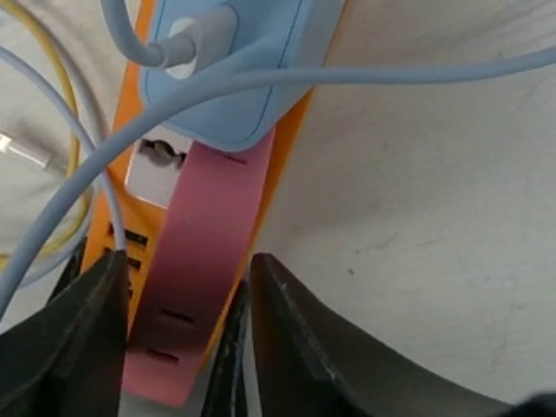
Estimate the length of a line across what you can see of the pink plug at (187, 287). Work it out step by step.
Real span ≈ 5.7 cm
Edges: (151, 398), (233, 153)
Span in pixels = √((233 - 151)² + (398 - 153)²) = 258 px
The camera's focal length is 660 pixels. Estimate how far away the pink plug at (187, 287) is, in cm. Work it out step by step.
Depth = focal length × real span / span in pixels = 660 × 5.7 / 258 = 14.6 cm
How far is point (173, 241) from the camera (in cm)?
13.5
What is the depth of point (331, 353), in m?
0.09
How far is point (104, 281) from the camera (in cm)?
12.3
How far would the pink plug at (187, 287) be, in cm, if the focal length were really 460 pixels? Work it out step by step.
Depth = focal length × real span / span in pixels = 460 × 5.7 / 258 = 10.2 cm
